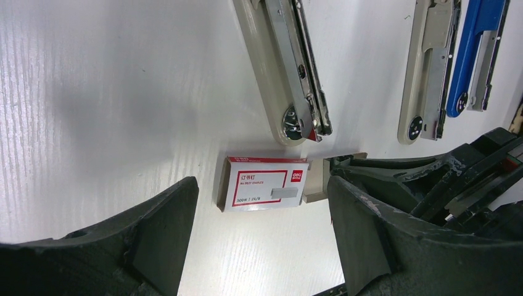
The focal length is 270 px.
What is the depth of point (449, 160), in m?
0.133
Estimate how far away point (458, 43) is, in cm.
31.7
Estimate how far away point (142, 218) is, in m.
0.087
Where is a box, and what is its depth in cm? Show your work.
Pixel: (262, 182)
Edge pixels: (262, 209), (263, 157)
Size in the image = sqrt((263 - 262)^2 + (209 - 157)^2) = 52 px
Physical size ≈ 4.0 cm
Depth = focal length * physical size / size in the image = 270 * 4.0 / 52 = 20.8 cm
